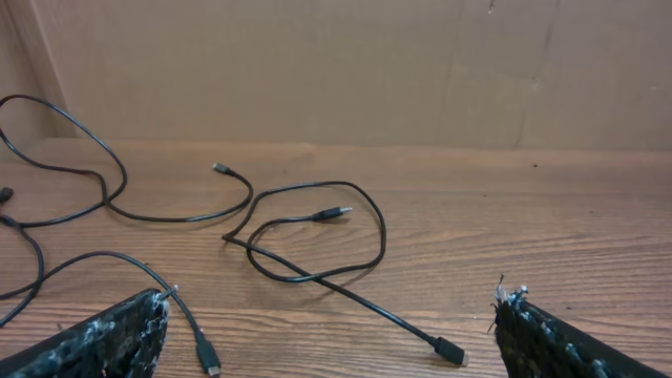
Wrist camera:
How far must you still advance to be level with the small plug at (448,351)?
4.1 in
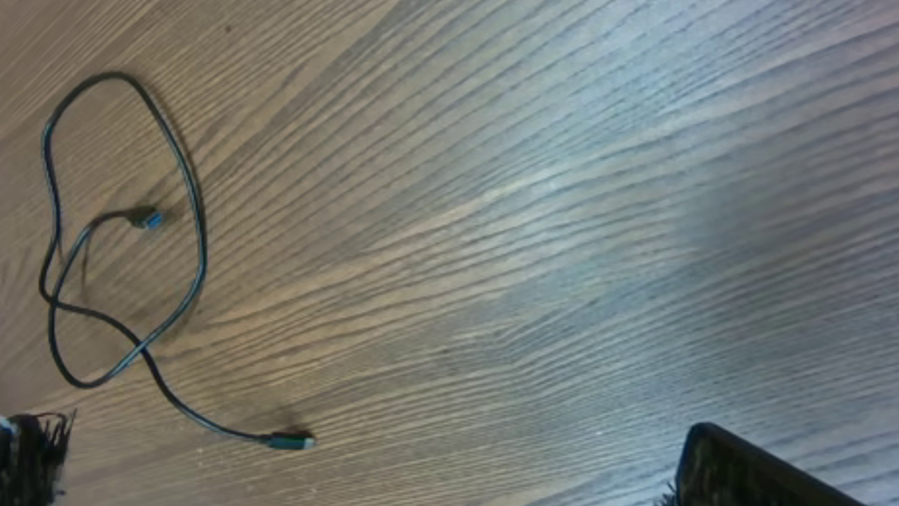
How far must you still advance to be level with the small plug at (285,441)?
10.0 in
